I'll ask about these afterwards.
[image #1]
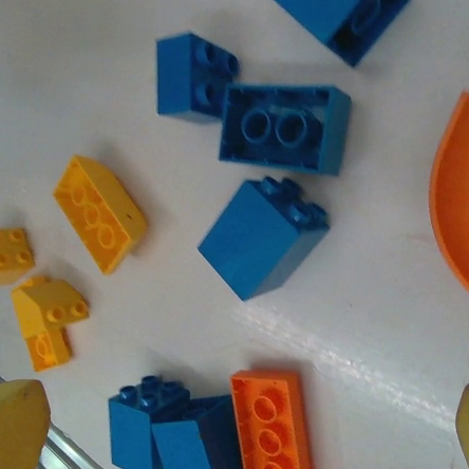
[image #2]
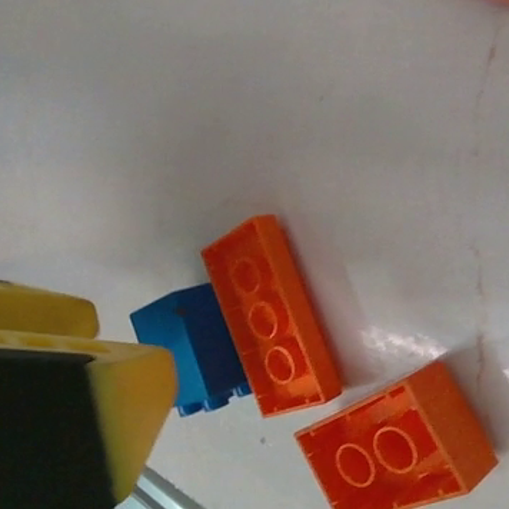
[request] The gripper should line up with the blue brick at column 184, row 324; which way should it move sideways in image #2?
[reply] Left
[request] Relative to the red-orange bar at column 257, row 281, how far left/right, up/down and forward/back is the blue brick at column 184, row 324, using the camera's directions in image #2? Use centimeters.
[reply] Left: 2.5cm; down: 1.4cm; forward: 0.3cm
